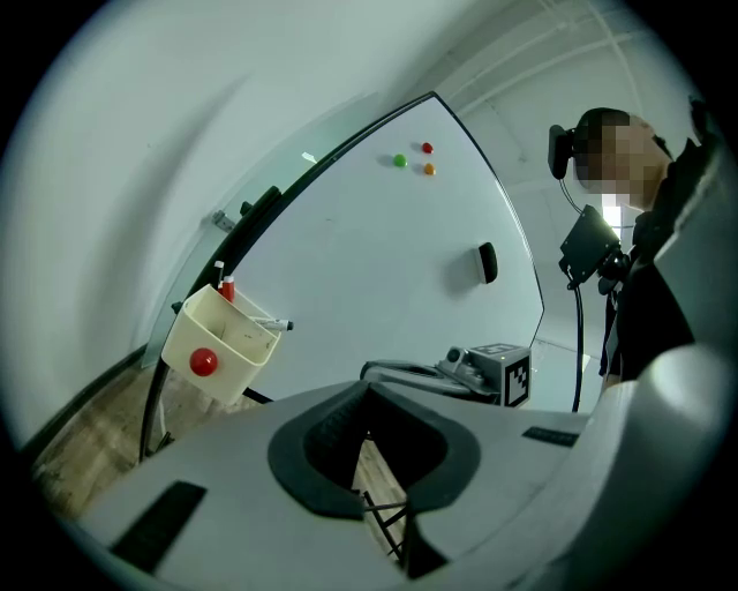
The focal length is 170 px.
Along the viewing direction, how far away is the spot at (307,247)? (in mm) Answer in JSON.

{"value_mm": 273}

Estimate how far the glossy whiteboard at (381,255) lies from the spot at (307,247) in the physical scene. (in mm) Answer in JSON.

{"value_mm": 133}

Give me the depth of the glossy whiteboard at (381,255). (in mm) Answer in JSON.

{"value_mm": 321}

